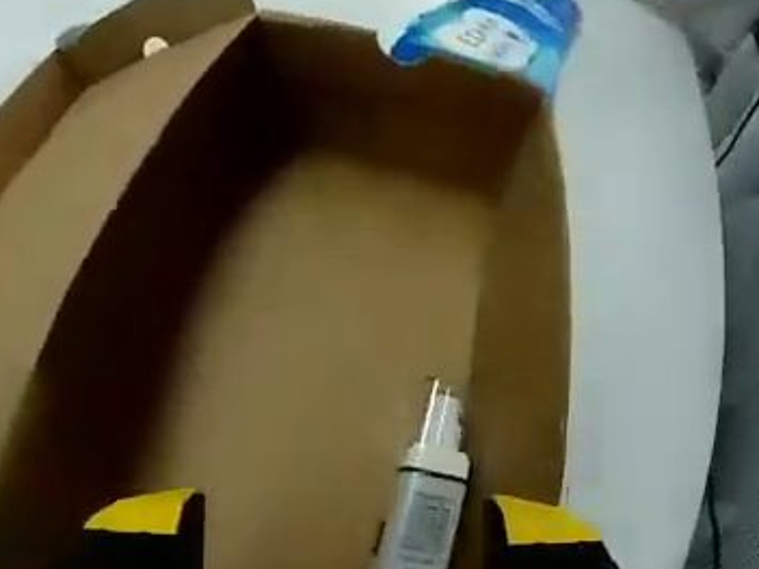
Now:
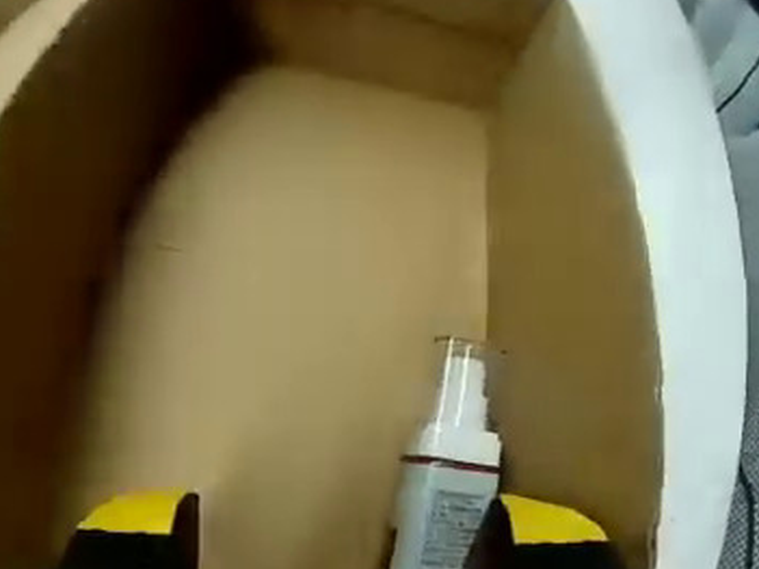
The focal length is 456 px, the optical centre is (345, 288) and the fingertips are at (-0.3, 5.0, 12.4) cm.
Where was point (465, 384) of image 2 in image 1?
[445, 414]
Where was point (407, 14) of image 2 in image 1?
[423, 116]
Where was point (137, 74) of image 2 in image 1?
[209, 160]
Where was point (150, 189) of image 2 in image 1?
[213, 253]
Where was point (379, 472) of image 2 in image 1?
[377, 478]
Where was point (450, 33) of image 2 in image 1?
[458, 131]
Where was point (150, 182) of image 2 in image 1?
[214, 248]
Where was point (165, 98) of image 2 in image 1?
[227, 176]
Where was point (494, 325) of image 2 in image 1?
[475, 372]
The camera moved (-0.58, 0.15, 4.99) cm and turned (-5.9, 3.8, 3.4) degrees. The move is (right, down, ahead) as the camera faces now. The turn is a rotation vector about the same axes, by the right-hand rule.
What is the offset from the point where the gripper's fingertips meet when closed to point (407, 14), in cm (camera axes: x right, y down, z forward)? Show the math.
In image 1: (423, 116)
Lens distortion: too large to triangulate
Depth by eye ≈ 16.8 cm
Right of the camera ≈ 2.6 cm
Down from the camera ≈ -11.7 cm
Offset = (right, down, depth) - fingertips = (2.6, -11.7, 16.8) - (-0.3, 5.0, 12.4) = (2.9, -16.7, 4.4) cm
Between the fingers? no
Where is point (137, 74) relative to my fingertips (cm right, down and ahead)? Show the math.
In image 1: (209, 160)
Lens distortion: too large to triangulate
Depth by eye ≈ 14.1 cm
Right of the camera ≈ -7.6 cm
Down from the camera ≈ -7.8 cm
Offset = (right, down, depth) - fingertips = (-7.6, -7.8, 14.1) - (-0.3, 5.0, 12.4) = (-7.3, -12.8, 1.7) cm
Between the fingers? no
